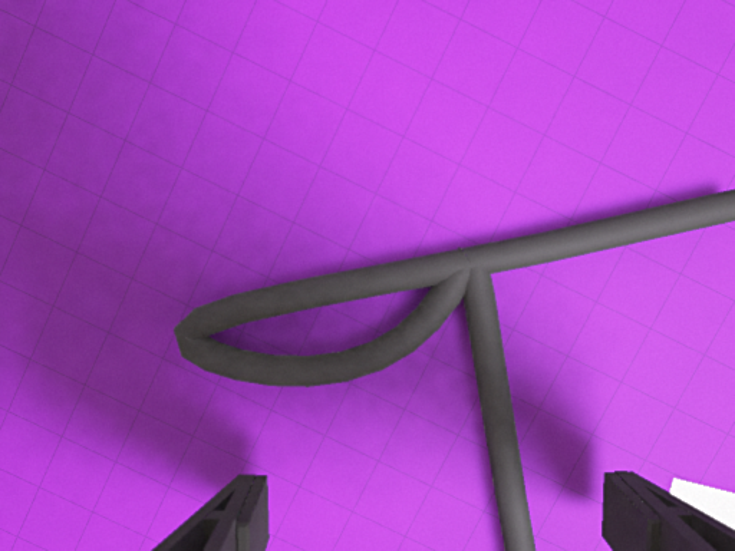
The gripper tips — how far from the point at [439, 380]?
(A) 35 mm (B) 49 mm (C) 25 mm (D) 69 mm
C
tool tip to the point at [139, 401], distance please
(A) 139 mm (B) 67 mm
B
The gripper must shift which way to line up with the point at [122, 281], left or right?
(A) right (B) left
B
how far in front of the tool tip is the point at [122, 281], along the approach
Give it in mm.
10 mm
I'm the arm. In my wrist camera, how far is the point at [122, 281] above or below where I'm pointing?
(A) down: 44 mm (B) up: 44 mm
B
